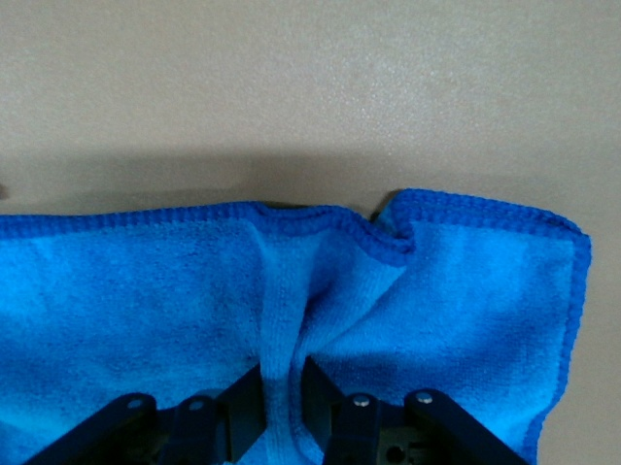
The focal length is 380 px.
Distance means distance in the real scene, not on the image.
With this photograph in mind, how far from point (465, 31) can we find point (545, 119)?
0.042m

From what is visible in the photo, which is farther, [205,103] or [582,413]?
[582,413]

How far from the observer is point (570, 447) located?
163 mm

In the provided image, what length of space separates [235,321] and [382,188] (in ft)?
0.242

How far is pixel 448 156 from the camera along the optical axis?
0.436 ft

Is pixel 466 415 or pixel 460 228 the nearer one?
pixel 466 415

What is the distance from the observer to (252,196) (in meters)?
0.137

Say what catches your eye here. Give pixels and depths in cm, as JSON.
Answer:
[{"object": "towel", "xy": [467, 291], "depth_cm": 13.8}]

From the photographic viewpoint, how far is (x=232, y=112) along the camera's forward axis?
0.130 metres

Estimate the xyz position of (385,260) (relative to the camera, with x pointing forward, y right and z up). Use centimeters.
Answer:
(12.7, 2.5, -1.0)

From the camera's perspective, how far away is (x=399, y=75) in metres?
0.126

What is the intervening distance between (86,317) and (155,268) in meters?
0.034

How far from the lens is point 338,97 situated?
128mm

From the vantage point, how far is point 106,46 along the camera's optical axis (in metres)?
0.124

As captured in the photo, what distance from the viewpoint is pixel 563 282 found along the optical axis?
137 mm

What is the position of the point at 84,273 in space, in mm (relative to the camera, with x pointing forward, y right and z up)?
(138, -83, -15)

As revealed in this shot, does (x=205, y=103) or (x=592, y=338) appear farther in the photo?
(x=592, y=338)

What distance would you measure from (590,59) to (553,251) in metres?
0.066
